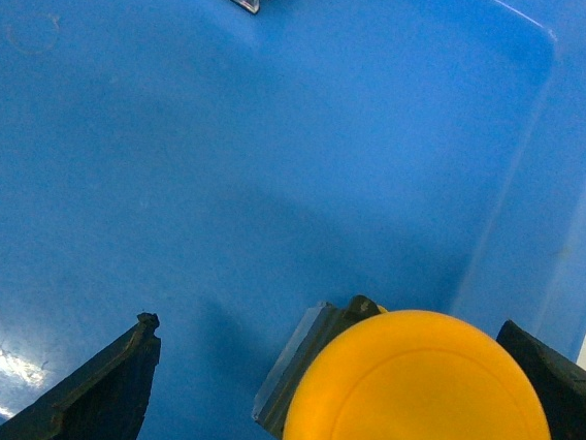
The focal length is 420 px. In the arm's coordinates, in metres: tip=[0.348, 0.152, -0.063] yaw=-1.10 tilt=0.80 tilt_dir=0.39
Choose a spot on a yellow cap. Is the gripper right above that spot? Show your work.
Yellow cap: at (417, 398)
Where the gripper would land: (327, 336)
Gap right in the image ≈ 0.008 m
Gap up in the image ≈ -0.011 m
Image right, in the arm's axes = (cos(yaw), sin(yaw)) = (cos(-1.10), sin(-1.10)) = (0.454, -0.891)
Image up, in the arm's axes = (-sin(yaw), cos(yaw)) = (0.891, 0.454)
Move = gap right · image right + gap up · image up = 0.008 · (0.454, -0.891) + (-0.011) · (0.891, 0.454) = (-0.006, -0.012) m
Target = tip + move = (0.348, 0.152) + (-0.006, -0.012) = (0.342, 0.140) m
Length of the move = √((-0.006)² + (-0.012)²) = 0.013 m
Lined up (within 0.02 m)? 0.013 < 0.02, so yes
